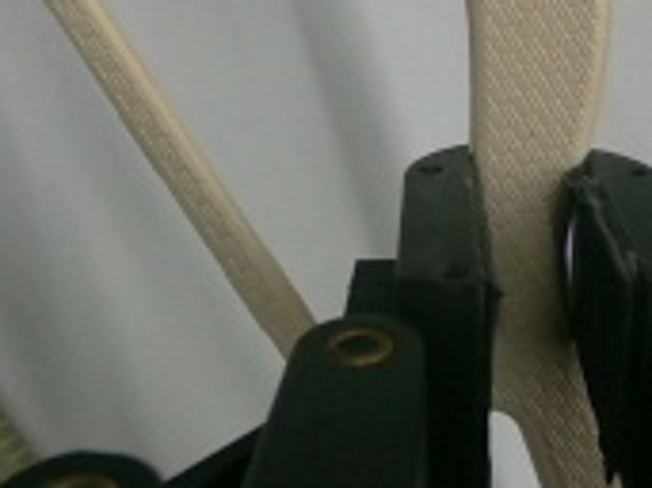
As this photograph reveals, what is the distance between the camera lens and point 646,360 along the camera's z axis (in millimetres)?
68

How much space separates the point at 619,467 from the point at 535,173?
0.096 feet

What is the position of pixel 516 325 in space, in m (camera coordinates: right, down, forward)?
(0.021, 0.009, 0.089)

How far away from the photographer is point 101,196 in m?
0.161

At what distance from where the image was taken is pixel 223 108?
0.576ft

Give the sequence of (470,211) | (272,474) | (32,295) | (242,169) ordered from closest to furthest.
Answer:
(272,474) < (470,211) < (32,295) < (242,169)

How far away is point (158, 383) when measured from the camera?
0.158 m

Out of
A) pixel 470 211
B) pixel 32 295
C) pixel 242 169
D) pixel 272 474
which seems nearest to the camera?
pixel 272 474

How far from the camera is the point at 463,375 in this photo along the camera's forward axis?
7.2 cm

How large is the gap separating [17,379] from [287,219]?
0.189 ft

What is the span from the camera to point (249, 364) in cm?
16.6

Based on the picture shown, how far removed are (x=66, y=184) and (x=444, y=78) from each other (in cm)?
9.4

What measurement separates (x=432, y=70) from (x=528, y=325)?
4.95 inches

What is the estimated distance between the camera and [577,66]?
0.258 ft

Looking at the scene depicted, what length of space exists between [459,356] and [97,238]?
102 millimetres

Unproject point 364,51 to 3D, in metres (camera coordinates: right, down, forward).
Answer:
(0.009, -0.046, 0.195)

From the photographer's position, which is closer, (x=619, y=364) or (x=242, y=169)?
(x=619, y=364)

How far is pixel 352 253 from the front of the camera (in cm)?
18.1

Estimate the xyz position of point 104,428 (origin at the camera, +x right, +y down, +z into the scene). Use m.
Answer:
(-0.037, 0.031, 0.152)

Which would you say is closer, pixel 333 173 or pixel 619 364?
pixel 619 364

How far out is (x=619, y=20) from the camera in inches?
9.47

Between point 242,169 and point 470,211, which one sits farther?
point 242,169

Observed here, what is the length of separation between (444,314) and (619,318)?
0.015 m
